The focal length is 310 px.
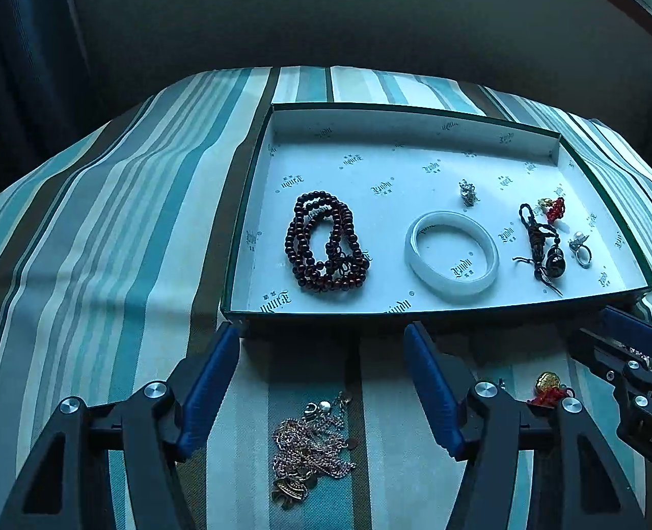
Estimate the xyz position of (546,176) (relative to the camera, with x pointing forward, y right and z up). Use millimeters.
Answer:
(270, 241, 94)

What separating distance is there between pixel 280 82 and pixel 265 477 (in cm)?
47.4

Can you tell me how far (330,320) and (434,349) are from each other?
0.195 ft

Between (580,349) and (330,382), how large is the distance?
14.3 centimetres

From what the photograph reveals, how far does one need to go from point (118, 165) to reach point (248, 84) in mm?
248

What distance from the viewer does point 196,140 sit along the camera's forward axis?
12.41 inches

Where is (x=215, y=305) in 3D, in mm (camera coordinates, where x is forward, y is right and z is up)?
(183, -68, -25)

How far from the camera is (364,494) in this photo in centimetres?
12.4

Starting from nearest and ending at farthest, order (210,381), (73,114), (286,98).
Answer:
1. (210,381)
2. (286,98)
3. (73,114)

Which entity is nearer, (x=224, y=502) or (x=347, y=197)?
(x=224, y=502)

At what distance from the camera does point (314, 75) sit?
16.56 inches

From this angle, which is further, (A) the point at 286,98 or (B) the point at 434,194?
(A) the point at 286,98

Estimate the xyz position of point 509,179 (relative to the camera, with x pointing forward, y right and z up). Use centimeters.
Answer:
(26.1, 18.0, 8.2)

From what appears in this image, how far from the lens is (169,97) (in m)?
0.400

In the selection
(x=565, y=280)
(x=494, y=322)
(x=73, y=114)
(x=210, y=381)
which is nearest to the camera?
(x=210, y=381)

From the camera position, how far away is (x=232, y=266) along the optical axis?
0.163 meters

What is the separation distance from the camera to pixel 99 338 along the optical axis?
16.4 cm

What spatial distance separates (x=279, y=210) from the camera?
22.8 cm

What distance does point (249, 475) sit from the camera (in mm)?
128

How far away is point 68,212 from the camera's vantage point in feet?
0.750

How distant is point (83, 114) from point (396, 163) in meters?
0.772

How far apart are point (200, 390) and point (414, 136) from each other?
291 mm

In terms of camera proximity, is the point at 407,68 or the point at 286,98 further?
the point at 407,68
